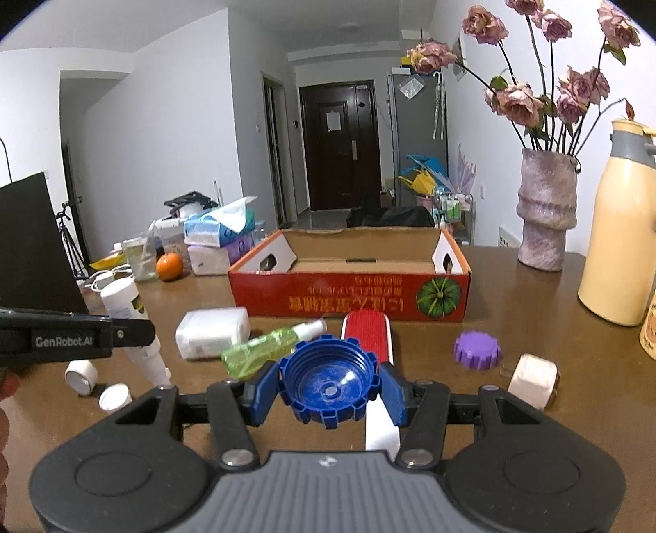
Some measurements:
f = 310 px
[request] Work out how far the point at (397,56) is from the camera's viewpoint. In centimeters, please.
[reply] About 347.0 centimeters from the camera.
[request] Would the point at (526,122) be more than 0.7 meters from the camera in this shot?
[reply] no
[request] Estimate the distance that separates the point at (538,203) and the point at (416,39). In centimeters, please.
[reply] Somewhere around 363.0 centimeters.
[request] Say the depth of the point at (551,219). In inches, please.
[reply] 17.5 inches from the camera.
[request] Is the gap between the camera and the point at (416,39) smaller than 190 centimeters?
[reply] no
